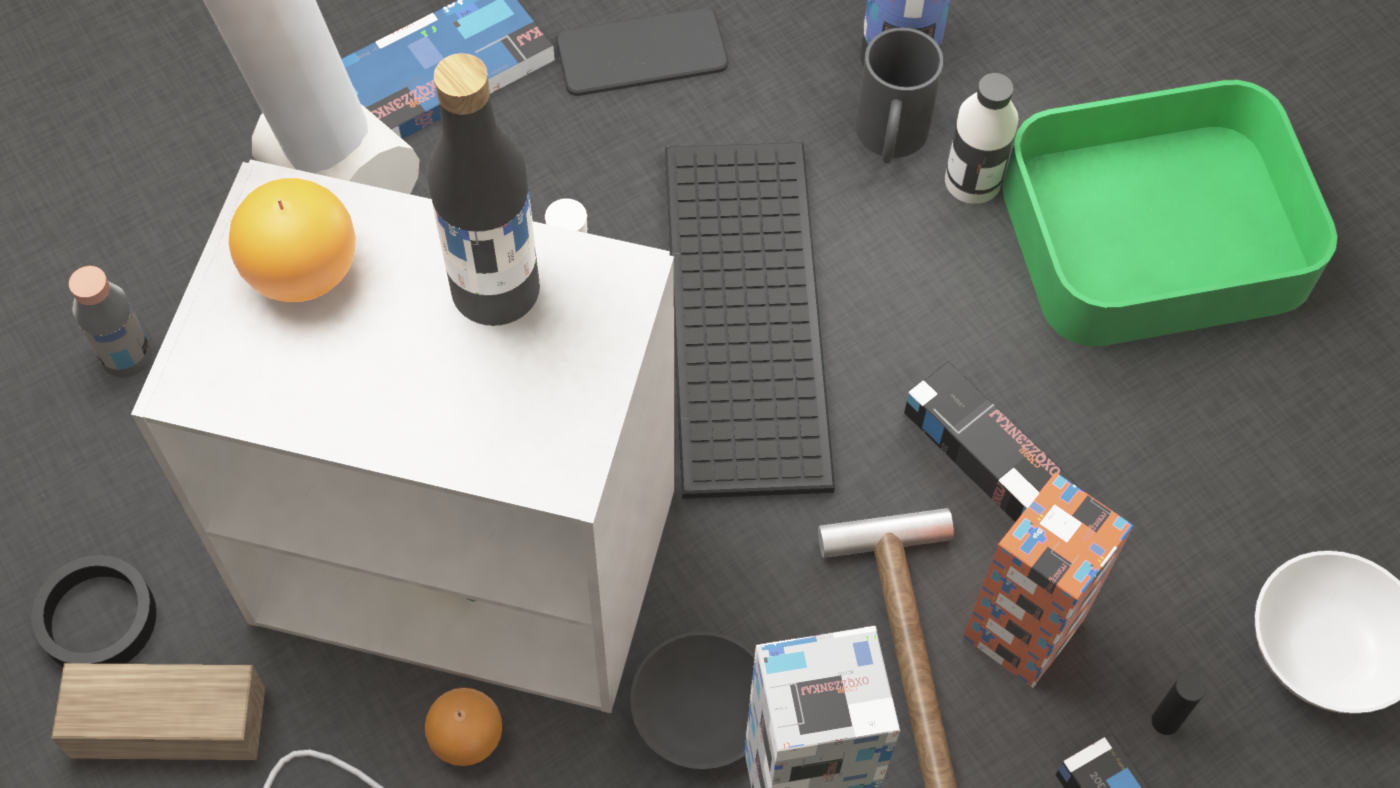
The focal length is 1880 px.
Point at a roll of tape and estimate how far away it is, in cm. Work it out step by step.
Pixel: (75, 577)
Edges: (32, 613), (155, 607)
Span in the image = sqrt((155 - 32)^2 + (613 - 607)^2) = 123 px
True span ≈ 9.9 cm
Depth = focal length * true span / span in the image = 1880 * 9.9 / 123 = 151.3 cm
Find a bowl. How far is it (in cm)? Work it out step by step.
Pixel: (1332, 631)
Edges: (1327, 551), (1327, 709)
Span in the image = 709 - 551 = 158 px
True span ≈ 12.8 cm
Depth = focal length * true span / span in the image = 1880 * 12.8 / 158 = 152.3 cm
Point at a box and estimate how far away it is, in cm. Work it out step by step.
Pixel: (981, 440)
Edges: (967, 474), (1015, 425)
Span in the image = sqrt((1015 - 967)^2 + (474 - 425)^2) = 69 px
True span ≈ 5.8 cm
Depth = focal length * true span / span in the image = 1880 * 5.8 / 69 = 158.0 cm
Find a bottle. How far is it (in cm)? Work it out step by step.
Pixel: (982, 141)
Edges: (955, 130), (1011, 145)
Span in the image = sqrt((1011 - 955)^2 + (145 - 130)^2) = 58 px
True span ≈ 5.1 cm
Depth = focal length * true span / span in the image = 1880 * 5.1 / 58 = 165.3 cm
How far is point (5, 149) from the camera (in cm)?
176.7
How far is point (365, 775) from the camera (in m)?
1.486
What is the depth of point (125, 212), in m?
1.736
